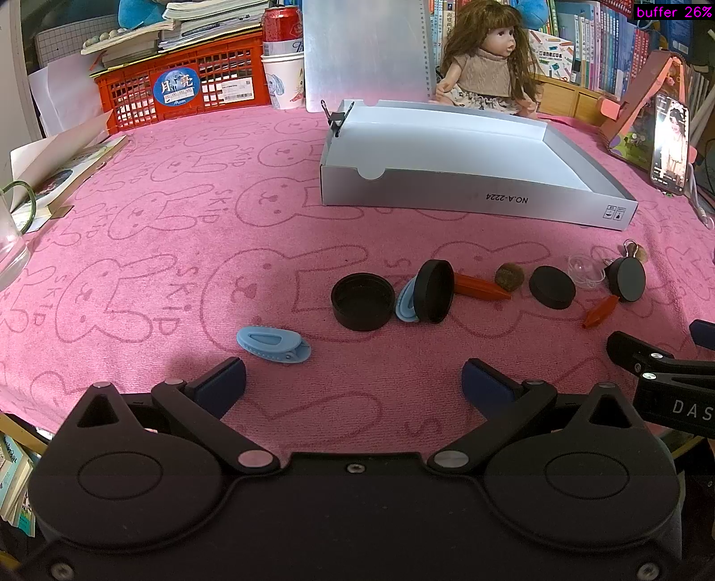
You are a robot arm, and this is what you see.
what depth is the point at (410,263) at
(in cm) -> Around 21.5 centimetres.
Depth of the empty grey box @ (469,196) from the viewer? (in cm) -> Approximately 24.8 centimetres.
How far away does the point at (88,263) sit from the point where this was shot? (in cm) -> 21.7 centimetres.
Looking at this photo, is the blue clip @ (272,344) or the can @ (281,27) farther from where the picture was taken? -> The can is farther.
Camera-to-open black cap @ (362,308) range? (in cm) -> About 17.8 centimetres.
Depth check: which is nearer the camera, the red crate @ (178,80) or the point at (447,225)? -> I'd say the point at (447,225).
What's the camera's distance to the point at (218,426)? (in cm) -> About 7.0 centimetres.
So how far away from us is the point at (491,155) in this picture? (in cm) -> About 35.2 centimetres.
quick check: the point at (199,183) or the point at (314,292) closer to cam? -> The point at (314,292) is closest.
